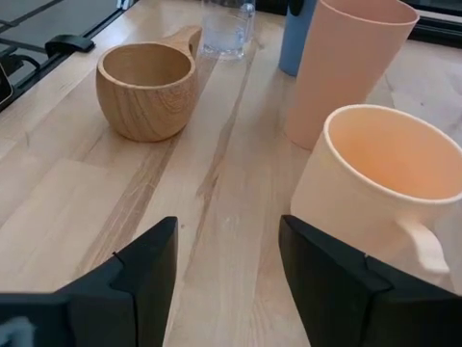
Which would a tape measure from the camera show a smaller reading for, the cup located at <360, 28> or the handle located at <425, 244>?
the handle
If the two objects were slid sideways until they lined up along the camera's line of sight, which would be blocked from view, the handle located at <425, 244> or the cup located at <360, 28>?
the cup
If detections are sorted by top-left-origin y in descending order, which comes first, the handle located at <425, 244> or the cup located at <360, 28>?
the handle
